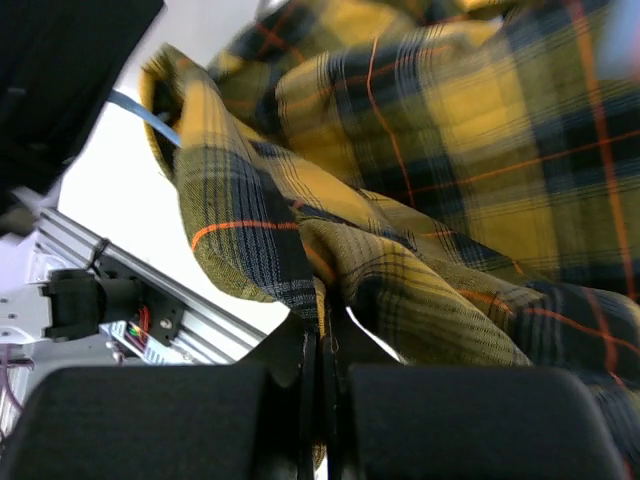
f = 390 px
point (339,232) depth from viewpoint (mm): 147
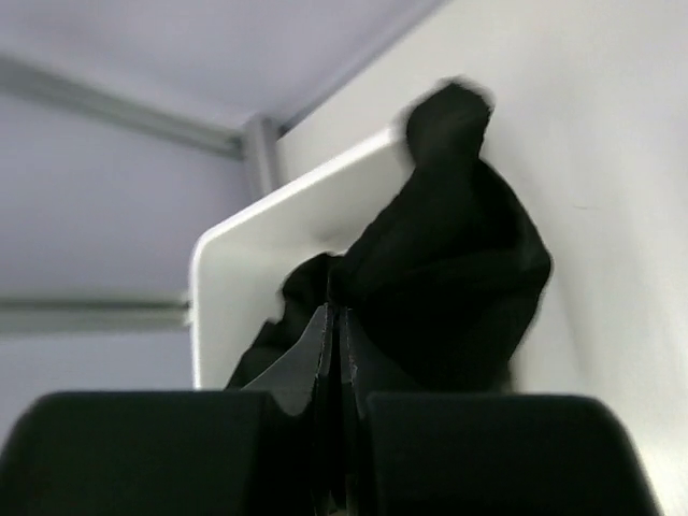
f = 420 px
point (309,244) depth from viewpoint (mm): 480
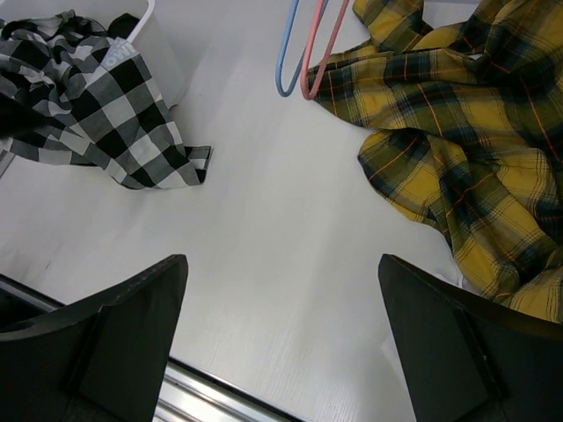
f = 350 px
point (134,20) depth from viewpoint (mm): 547
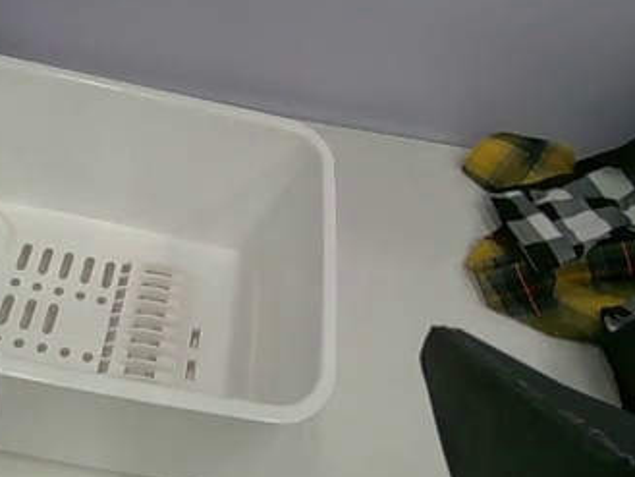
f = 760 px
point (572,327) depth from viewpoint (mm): 785
